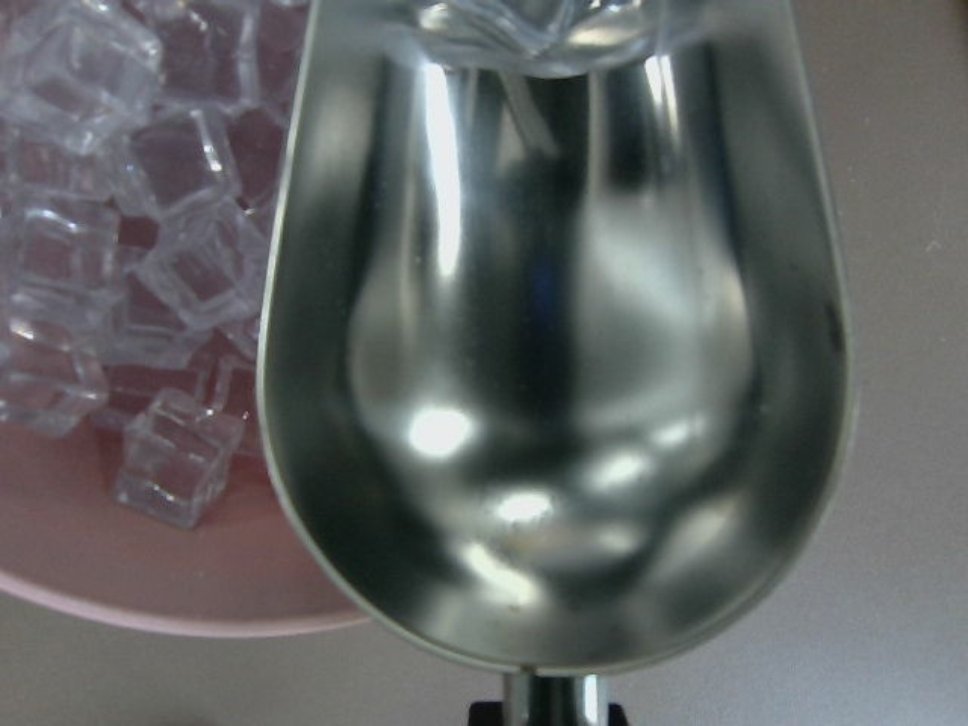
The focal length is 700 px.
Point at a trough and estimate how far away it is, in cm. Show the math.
Pixel: (552, 377)
Edge pixels: (260, 363), (849, 363)
Span in the image = 849 - 260 = 589 px
Physical span ~ 11.0 cm
Depth = focal length * physical span / span in the image = 700 * 11.0 / 589 = 13.1 cm
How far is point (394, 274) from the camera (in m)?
0.137
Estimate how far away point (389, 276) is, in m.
0.137
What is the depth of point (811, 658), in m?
0.274
